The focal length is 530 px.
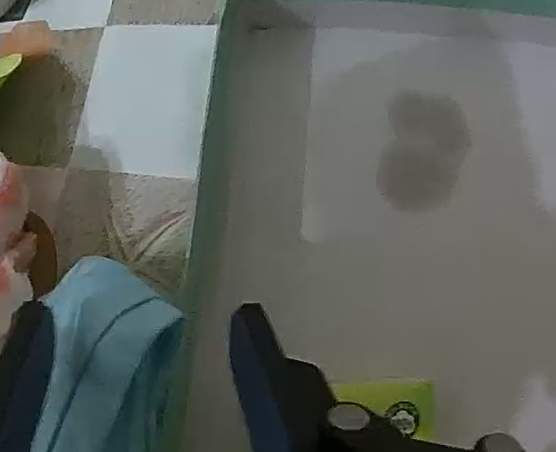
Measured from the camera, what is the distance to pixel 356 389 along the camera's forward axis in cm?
14.0

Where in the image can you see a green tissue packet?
(376, 404)

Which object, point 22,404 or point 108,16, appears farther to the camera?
point 108,16

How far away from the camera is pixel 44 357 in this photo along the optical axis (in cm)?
10.1

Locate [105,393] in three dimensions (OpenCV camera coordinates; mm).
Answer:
(-37, 38, 111)

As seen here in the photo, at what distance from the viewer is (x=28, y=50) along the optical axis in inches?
8.14

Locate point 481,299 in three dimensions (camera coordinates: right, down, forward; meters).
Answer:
(0.069, 0.025, 0.167)

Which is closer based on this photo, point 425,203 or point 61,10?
point 425,203

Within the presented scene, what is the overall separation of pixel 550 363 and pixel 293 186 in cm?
11.0

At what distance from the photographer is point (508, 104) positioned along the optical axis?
184 millimetres

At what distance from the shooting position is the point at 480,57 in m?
0.19

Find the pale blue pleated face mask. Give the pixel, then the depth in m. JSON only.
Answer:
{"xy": [101, 379], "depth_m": 0.111}

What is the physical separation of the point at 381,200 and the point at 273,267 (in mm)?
42

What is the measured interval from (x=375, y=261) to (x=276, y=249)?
0.03m

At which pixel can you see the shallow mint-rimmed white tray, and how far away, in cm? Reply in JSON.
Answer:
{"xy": [213, 119], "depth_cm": 16.1}

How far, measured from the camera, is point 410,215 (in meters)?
0.18

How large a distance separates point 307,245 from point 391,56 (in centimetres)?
7.8

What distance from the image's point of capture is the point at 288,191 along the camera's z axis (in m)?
0.18

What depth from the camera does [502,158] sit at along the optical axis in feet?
0.59

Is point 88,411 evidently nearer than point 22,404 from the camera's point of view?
No
